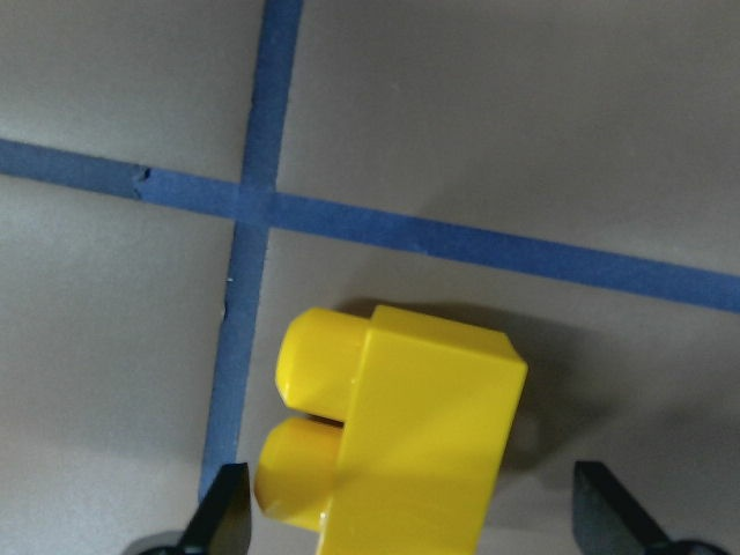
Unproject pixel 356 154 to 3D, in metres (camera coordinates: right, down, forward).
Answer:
(-0.005, -0.035, 0.150)

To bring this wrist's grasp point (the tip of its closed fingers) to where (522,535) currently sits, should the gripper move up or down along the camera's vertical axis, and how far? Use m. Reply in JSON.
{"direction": "down", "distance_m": 0.021}

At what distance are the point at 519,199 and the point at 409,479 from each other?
0.080 m

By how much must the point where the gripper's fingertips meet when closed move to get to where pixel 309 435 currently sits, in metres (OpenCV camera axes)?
(-0.029, -0.017, -0.022)

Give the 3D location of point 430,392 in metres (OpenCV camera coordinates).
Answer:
(0.013, 0.026, 0.123)

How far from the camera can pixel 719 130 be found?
0.143m

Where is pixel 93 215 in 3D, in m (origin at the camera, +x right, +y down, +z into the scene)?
(-0.082, -0.019, 0.158)

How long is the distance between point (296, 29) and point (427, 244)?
69mm

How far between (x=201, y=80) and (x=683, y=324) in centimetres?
15.2

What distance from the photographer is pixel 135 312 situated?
161 mm

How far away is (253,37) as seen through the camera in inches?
5.81

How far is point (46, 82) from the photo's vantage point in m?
0.153

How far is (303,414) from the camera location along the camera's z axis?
16.1cm

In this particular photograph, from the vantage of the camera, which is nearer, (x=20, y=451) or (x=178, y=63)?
(x=178, y=63)

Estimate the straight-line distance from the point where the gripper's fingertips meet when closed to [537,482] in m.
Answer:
0.037

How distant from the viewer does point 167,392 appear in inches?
6.45

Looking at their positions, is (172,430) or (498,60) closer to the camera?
(498,60)

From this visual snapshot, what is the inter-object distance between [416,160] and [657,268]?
0.074m

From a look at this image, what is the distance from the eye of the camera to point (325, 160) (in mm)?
151

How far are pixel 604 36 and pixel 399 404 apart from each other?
4.33 inches

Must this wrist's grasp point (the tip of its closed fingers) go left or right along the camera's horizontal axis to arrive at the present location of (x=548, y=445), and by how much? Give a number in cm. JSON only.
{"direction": "right", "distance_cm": 4.0}

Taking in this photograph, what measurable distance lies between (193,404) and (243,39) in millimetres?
107

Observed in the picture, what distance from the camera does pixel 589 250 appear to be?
150 mm

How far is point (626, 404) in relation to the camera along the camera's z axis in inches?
6.12

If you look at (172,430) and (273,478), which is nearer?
(273,478)
